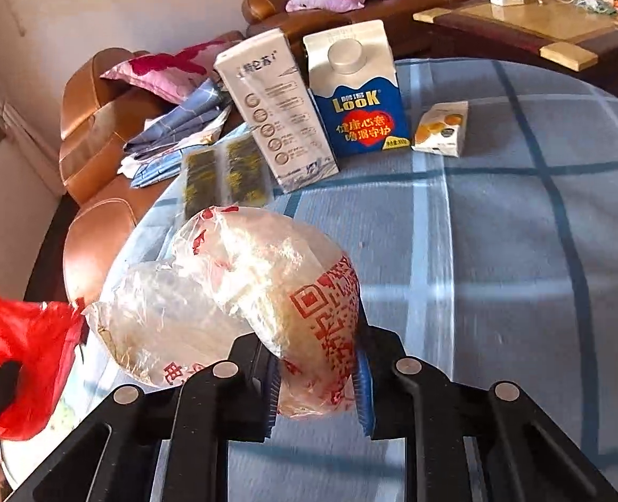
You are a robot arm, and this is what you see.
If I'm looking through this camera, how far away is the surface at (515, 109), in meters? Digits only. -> 0.247
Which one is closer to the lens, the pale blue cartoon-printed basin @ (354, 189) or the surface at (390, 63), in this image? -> no pale blue cartoon-printed basin visible
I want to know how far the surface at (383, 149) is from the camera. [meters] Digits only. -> 0.280
